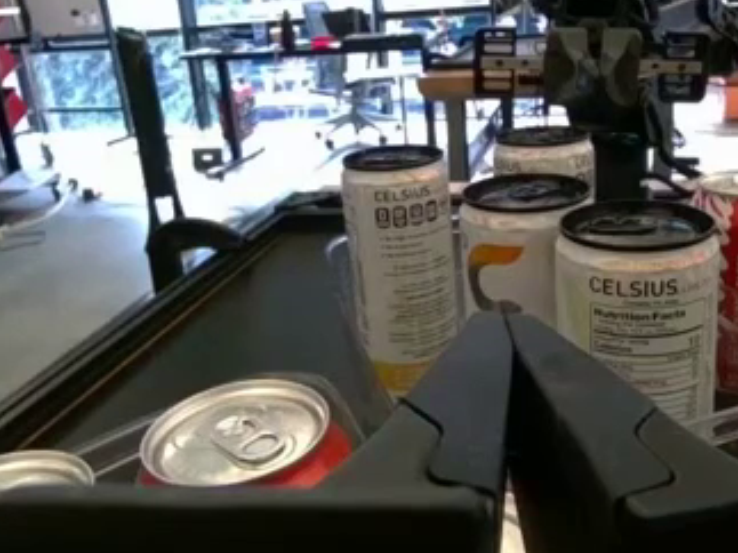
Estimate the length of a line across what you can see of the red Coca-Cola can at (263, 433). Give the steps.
Actual size ≈ 6.5 cm
Endpoints: (147, 431), (346, 435)
Size in pixels = √((346 - 147)² + (435 - 431)²) = 199 px
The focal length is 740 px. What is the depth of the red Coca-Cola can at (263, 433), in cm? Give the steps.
Distance from the camera = focal length · actual size / size in pixels = 740 · 6.5 / 199 = 24.2 cm
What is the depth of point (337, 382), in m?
0.50
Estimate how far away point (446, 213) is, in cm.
40.9
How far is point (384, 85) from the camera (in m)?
3.80
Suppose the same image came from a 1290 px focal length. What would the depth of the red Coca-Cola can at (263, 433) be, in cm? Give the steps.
Distance from the camera = focal length · actual size / size in pixels = 1290 · 6.5 / 199 = 42.1 cm
